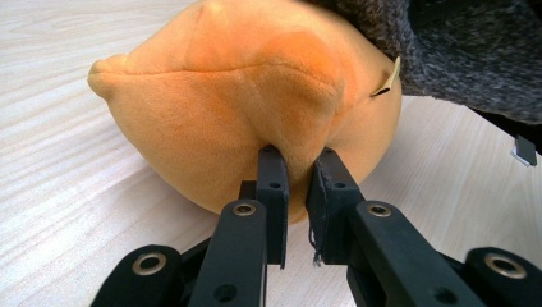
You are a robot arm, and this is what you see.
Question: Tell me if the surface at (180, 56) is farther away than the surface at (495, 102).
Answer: no

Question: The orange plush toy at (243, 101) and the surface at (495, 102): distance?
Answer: 5.0 inches

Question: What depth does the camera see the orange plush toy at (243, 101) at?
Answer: 3.7 inches

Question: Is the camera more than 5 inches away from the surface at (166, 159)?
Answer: no

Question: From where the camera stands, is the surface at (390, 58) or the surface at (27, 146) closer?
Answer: the surface at (390, 58)

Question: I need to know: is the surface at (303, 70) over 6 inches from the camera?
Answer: no

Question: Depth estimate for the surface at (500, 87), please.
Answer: 5.2 inches

